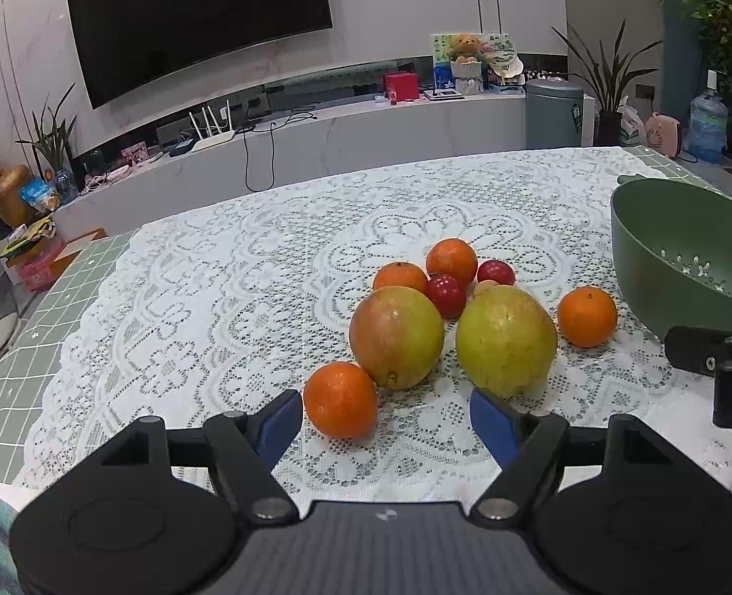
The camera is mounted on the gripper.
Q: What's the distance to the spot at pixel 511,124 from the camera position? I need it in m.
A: 1.524 m from the camera.
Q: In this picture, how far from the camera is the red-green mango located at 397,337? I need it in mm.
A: 233 mm, roughly.
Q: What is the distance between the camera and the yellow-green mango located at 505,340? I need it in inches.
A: Around 8.3 in.
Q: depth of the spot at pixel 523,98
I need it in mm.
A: The depth is 1447 mm.
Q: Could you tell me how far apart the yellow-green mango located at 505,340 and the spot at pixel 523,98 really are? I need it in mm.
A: 1654 mm or so.
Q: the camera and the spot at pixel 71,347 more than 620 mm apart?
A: no
